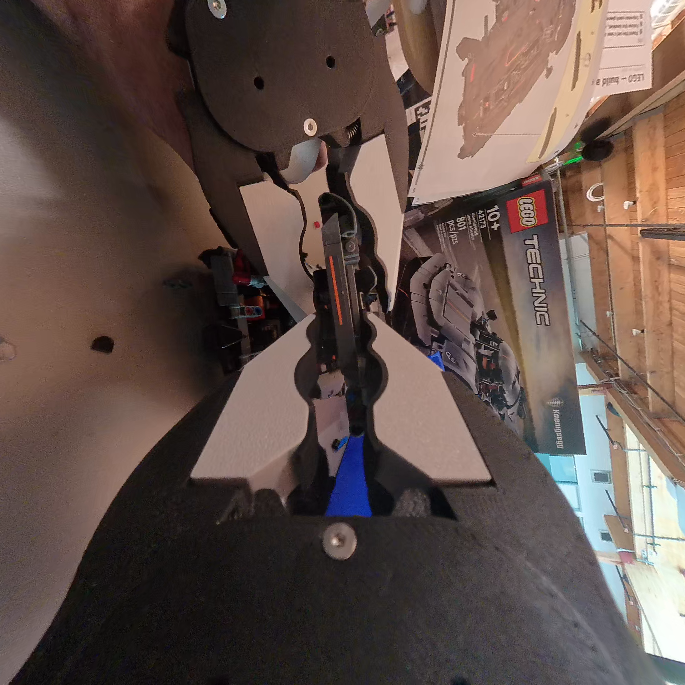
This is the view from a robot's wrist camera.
1. The long dark panel at 339,296 closer than the spot at 554,121?
Yep
2. Could you estimate how far the spot at 319,248 is from the camera (millimetres)?
The spot at 319,248 has a depth from the camera of 364mm.
3. Tell me the depth offset from the spot at 418,397 to the spot at 269,135. I need it in millimetres.
From the viewpoint, the spot at 269,135 is farther than the spot at 418,397 by approximately 32mm.
4. Relative to the camera, is the spot at 374,325 farther off than the spot at 661,17?
Nope
5. Could you check if the spot at 288,485 is closer to the camera than 49mm?
Nope
6. Between the long dark panel at 339,296 and the spot at 319,248, what's the distance (millimetres)?
From the long dark panel at 339,296 to the spot at 319,248 it is 261mm.
7. In the actual world, the spot at 288,485 is how far from the spot at 554,121 (millimetres)?
Measured point to point, the spot at 288,485 and the spot at 554,121 are 420mm apart.
